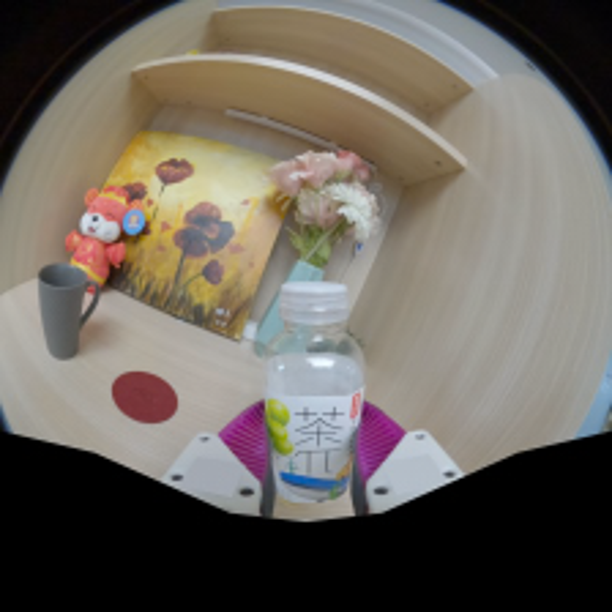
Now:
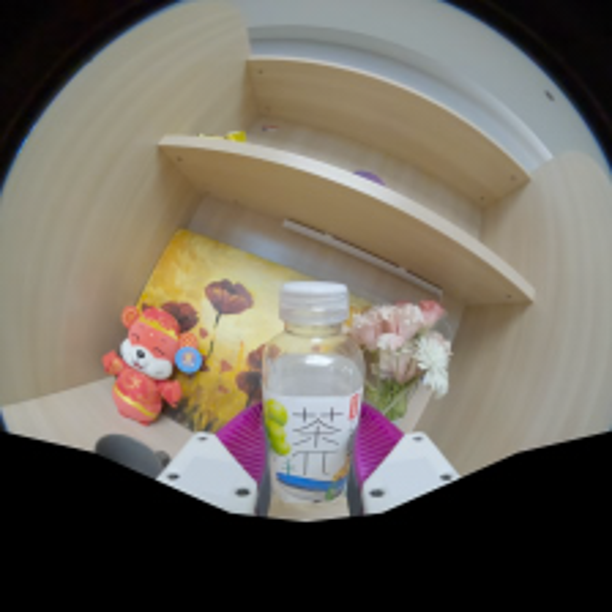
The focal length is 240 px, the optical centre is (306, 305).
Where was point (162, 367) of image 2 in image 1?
[111, 228]
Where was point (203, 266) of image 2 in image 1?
[155, 152]
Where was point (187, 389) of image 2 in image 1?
[131, 254]
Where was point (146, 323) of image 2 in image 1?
[102, 196]
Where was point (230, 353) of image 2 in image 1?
[170, 215]
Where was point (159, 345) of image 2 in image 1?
[111, 210]
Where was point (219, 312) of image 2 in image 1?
[165, 183]
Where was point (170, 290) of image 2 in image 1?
[127, 176]
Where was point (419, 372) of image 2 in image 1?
[339, 215]
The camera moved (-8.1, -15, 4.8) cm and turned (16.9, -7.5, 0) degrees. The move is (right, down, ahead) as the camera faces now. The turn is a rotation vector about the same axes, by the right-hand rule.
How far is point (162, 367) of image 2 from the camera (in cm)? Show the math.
Same point in image 1: (111, 228)
Lens distortion: too large to triangulate
Estimated depth ≈ 35.1 cm
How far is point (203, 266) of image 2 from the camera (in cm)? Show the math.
Same point in image 1: (155, 152)
Lens distortion: too large to triangulate
Estimated depth ≈ 48.5 cm
